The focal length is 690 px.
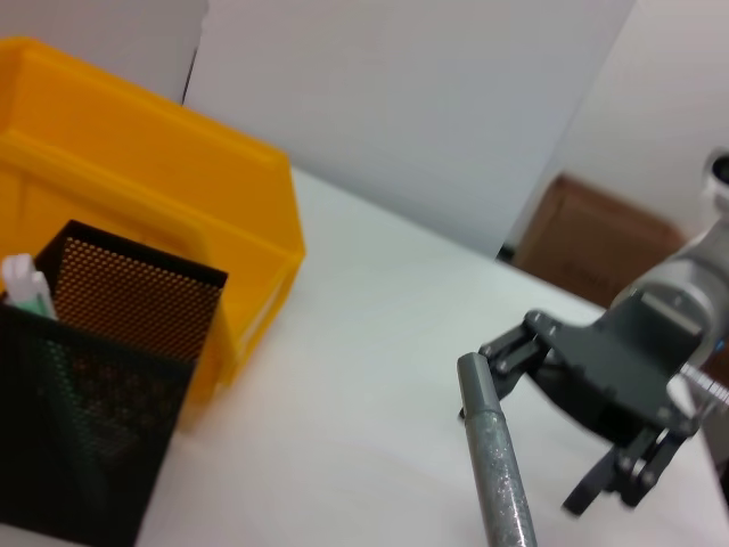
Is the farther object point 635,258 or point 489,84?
point 635,258

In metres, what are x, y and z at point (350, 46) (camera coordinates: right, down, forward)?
(-0.007, -0.245, 0.739)

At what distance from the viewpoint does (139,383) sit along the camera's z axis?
258 millimetres

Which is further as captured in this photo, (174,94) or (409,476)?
(174,94)

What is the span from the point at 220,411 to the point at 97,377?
0.486 ft

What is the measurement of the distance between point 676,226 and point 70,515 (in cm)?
270.0

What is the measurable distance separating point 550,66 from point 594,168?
2072 millimetres

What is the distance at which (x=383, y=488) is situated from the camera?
1.293 ft

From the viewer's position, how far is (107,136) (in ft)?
1.464

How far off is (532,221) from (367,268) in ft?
7.136

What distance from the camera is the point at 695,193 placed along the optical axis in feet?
8.437

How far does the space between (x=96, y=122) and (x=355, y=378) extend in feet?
0.779

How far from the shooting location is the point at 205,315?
32.2cm

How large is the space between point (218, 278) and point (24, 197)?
0.106m

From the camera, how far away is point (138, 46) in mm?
661

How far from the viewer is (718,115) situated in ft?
8.119

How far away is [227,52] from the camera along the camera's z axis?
769 mm

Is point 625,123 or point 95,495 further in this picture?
point 625,123

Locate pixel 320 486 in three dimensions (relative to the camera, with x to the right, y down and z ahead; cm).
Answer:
(-2.0, 11.4, 37.8)

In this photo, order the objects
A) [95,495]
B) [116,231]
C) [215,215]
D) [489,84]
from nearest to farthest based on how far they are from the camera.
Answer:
[95,495]
[116,231]
[215,215]
[489,84]

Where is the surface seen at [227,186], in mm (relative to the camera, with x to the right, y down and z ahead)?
(-83, -58, 446)

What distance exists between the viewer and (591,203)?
2486mm

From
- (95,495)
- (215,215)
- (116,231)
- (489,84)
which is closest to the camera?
(95,495)
